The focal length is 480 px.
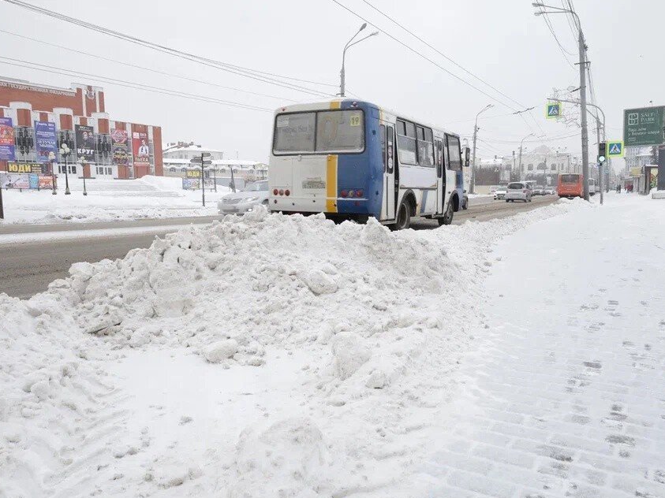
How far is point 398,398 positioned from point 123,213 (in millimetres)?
21468

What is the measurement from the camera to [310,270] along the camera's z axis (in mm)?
5252

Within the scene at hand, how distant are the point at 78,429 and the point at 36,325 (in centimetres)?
136

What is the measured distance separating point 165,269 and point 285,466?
10.4ft

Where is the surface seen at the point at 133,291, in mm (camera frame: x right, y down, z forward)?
(-1972, 427, 4870)

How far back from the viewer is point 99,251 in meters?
9.78

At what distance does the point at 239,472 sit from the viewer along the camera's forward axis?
2416 mm

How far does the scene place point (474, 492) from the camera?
2401 millimetres

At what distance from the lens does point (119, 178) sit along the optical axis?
62843 millimetres

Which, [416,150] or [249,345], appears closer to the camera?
[249,345]

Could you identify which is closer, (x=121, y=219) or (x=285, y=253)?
(x=285, y=253)

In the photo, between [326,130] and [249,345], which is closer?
[249,345]

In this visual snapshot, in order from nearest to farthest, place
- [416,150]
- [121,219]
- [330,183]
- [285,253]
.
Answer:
[285,253] → [330,183] → [416,150] → [121,219]

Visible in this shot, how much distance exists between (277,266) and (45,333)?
221 cm

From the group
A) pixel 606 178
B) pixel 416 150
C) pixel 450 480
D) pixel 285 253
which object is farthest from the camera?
pixel 606 178

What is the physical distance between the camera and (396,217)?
1175 centimetres

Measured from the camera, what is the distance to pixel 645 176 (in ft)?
186

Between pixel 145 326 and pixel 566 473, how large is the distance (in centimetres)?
364

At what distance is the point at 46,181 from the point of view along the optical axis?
4097 cm

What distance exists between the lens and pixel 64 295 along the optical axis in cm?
475

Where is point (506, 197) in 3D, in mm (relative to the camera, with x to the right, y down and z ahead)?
(14686, -4353, 40328)

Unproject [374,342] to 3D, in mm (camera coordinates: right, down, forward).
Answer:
(366, 815, 4212)

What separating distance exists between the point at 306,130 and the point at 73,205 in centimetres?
2279
